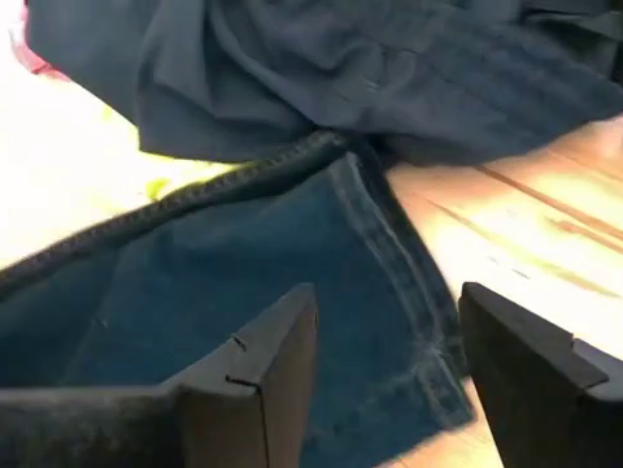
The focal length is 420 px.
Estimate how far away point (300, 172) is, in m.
0.289
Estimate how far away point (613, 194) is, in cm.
30.1
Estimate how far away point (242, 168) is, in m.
0.296
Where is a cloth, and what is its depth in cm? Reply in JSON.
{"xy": [232, 73], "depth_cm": 26.3}
